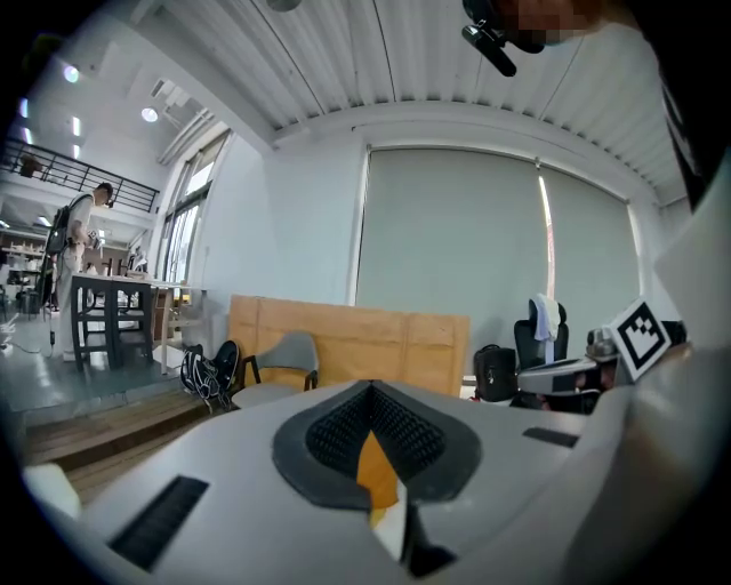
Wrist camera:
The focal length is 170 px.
pixel (x=241, y=326) distance to camera:
134 cm
distance camera to pixel (x=270, y=359):
108 cm
farther from camera (pixel (x=457, y=382) vs pixel (x=488, y=170)):
pixel (x=488, y=170)
pixel (x=408, y=367) to pixel (x=457, y=382) straight line:
34 cm
viewer distance to pixel (x=408, y=367):
106 cm
estimated depth of pixel (x=306, y=367):
111 cm
pixel (x=306, y=367) to pixel (x=241, y=326) straight line:
78 cm
